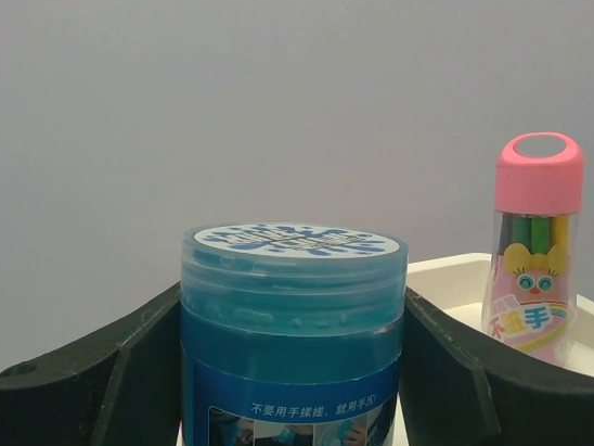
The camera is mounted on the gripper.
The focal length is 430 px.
**how far away is pixel (315,351) from the camera in this shot
Round it. Reply in plain English.**
About 4 inches.

**Looking at this photo, what's the depth of pixel (55,51)? Round it. Reply in plain English.**
That's 10 inches.

**What's the depth to pixel (518,164)? Round it. Reply in plain English.**
Approximately 9 inches.

**Camera-to-pixel (408,367) range? Round it. Reply in plain English.**
Around 5 inches.

**Taking depth into account, what's the distance between pixel (408,367) and pixel (70,415)? Round it. Reply in plain English.**
Estimated: 3 inches.

